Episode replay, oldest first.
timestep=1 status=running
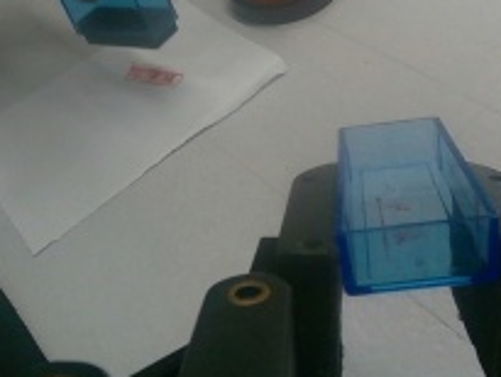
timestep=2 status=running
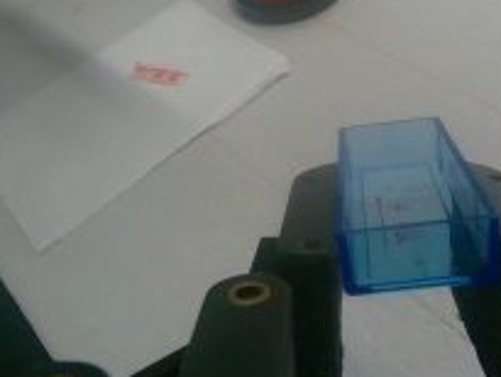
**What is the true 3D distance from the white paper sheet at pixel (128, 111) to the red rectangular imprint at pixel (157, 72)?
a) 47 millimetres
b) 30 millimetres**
b

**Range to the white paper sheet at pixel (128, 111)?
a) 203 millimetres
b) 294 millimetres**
b

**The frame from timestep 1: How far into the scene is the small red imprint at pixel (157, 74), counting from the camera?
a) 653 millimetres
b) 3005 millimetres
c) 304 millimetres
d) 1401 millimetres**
c

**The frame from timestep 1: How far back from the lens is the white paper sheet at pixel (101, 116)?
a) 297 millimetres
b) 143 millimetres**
a

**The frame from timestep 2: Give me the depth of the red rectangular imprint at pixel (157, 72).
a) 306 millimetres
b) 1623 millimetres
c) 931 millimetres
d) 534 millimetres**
a

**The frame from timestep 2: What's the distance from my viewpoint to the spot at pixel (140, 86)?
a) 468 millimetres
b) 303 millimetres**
b

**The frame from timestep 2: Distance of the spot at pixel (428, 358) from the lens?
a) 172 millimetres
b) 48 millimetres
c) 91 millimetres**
a

